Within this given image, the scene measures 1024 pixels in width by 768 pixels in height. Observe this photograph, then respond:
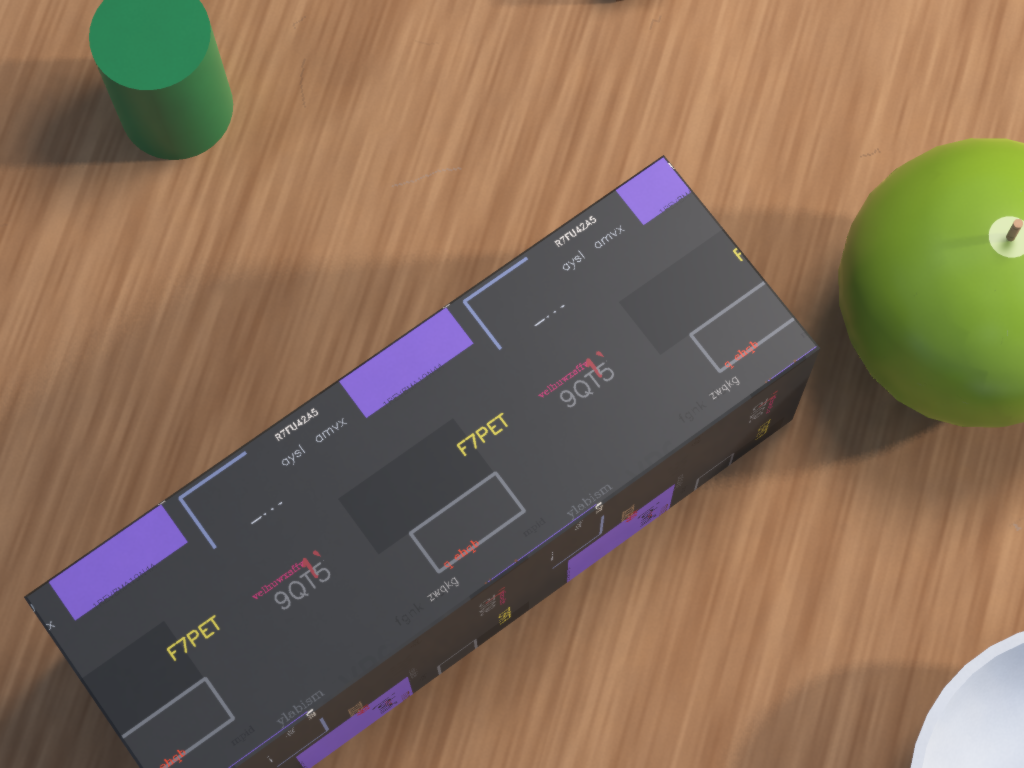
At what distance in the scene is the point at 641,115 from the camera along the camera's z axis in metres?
0.709

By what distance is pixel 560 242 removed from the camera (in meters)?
0.622

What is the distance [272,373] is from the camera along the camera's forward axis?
0.686 metres

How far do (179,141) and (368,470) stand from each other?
14.4 centimetres

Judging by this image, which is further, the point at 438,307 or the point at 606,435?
the point at 438,307

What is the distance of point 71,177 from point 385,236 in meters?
0.097

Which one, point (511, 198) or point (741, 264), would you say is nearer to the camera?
point (741, 264)

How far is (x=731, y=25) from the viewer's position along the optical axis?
2.352 feet

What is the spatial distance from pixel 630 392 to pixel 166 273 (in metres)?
0.163

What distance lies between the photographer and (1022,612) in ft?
2.176

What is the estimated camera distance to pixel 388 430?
1.993ft

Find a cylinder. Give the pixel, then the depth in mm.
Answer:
[163, 74], 658 mm

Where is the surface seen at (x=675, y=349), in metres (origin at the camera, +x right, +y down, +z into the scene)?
(0.043, -0.009, 0.613)

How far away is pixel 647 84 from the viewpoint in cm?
71.2

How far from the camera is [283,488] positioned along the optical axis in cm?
60.3

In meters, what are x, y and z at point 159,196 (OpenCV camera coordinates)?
(-0.107, -0.057, 0.702)

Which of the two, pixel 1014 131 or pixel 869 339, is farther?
pixel 1014 131

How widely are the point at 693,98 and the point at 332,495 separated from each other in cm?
18.8
